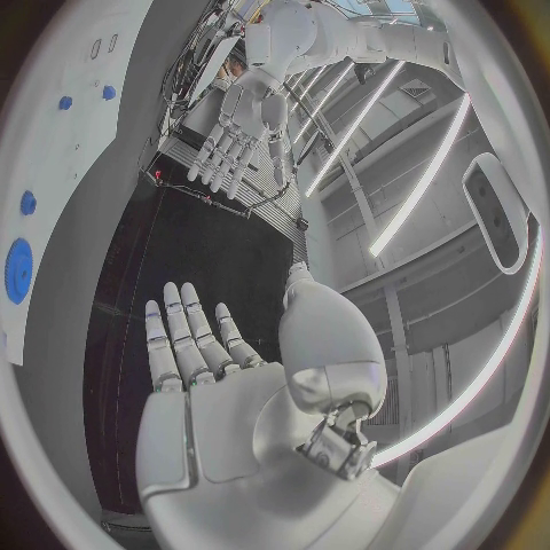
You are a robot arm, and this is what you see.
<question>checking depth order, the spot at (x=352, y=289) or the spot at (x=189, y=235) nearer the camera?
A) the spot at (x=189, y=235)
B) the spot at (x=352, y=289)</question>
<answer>A) the spot at (x=189, y=235)</answer>
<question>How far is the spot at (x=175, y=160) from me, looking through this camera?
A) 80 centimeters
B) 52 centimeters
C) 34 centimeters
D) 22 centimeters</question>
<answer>A) 80 centimeters</answer>
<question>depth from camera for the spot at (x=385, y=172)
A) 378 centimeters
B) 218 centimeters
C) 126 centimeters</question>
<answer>B) 218 centimeters</answer>
